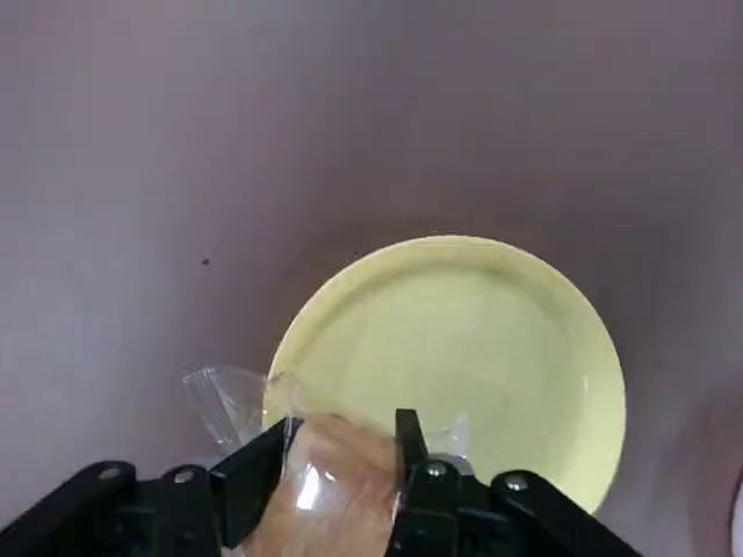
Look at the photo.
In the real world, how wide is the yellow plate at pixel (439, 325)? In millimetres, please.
About 103 mm.

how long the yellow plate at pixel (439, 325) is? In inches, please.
I make the yellow plate at pixel (439, 325) about 6.8 in.

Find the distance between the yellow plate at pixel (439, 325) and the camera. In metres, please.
That's 0.238 m.

